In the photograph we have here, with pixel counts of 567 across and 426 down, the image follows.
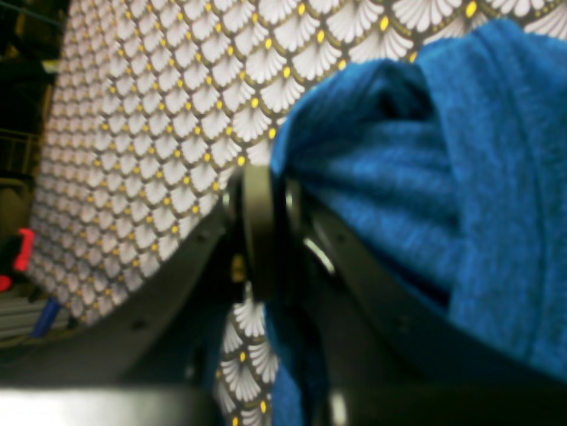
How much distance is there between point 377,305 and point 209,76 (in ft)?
0.777

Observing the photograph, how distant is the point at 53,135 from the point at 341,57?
0.434 meters

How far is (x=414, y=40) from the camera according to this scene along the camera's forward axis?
6.16 inches

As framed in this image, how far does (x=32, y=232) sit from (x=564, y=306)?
0.558 meters

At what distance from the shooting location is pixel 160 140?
0.280 metres

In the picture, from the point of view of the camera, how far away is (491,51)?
0.107m

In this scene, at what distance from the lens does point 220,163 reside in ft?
0.753

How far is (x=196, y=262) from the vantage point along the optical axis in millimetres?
77

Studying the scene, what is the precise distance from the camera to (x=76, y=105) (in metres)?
0.399

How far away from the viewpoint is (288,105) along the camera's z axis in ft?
0.657

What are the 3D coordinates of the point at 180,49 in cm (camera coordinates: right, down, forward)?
(-8.9, -14.1, 27.6)

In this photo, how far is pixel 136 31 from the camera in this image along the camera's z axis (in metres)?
0.326

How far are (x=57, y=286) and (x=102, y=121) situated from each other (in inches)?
7.85

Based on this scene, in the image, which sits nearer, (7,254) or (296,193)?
(296,193)

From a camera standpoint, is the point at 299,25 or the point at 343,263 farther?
the point at 299,25

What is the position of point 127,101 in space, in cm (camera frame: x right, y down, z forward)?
(-15.7, -11.2, 32.2)

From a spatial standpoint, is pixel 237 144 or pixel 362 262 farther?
pixel 237 144

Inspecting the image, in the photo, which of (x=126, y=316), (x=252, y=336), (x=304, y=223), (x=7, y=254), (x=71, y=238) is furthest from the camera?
(x=7, y=254)

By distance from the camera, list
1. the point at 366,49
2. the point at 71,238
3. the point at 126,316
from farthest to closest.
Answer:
the point at 71,238
the point at 366,49
the point at 126,316

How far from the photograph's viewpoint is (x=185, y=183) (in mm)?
252

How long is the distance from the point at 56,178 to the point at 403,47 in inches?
17.18

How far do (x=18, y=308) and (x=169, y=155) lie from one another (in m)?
0.615

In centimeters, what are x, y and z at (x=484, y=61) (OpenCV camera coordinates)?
(6.6, -5.0, 10.8)
